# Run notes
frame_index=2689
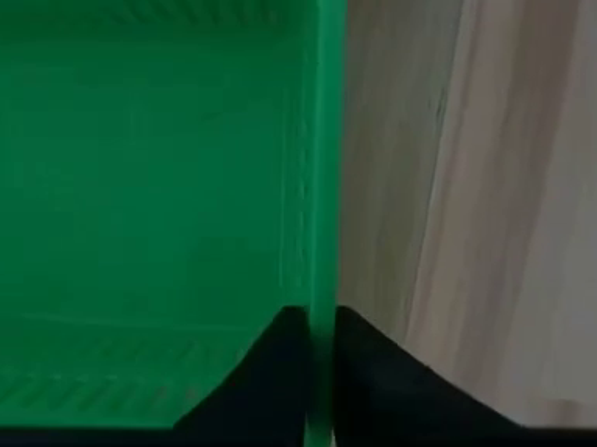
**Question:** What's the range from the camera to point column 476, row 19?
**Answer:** 11.1 inches.

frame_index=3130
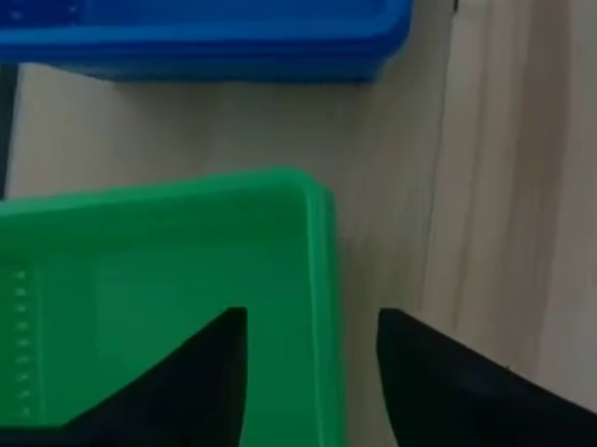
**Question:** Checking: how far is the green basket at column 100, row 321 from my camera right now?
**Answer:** 7.9 inches.

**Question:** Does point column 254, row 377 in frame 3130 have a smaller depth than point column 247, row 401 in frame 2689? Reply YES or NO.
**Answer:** NO.

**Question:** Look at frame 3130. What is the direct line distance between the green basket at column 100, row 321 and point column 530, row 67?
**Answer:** 11.3 inches.

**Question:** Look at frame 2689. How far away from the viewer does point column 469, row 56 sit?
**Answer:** 11.1 inches.

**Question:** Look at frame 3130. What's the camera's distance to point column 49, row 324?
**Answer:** 8.0 inches.

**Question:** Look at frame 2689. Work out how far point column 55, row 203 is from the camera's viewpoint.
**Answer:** 8.5 inches.

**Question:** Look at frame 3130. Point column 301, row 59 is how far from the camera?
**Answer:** 5.7 inches.

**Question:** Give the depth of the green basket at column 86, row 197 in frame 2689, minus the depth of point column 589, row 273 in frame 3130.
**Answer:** -3.5 inches.

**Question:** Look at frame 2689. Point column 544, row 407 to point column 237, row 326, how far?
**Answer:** 7.5 inches.

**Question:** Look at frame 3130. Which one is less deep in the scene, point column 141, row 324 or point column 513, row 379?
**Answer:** Point column 513, row 379.

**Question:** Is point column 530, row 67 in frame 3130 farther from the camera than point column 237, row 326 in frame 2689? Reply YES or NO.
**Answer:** YES.

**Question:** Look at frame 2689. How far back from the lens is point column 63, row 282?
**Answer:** 8.5 inches.

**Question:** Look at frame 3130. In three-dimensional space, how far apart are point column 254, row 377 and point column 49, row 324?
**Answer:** 3.5 inches.

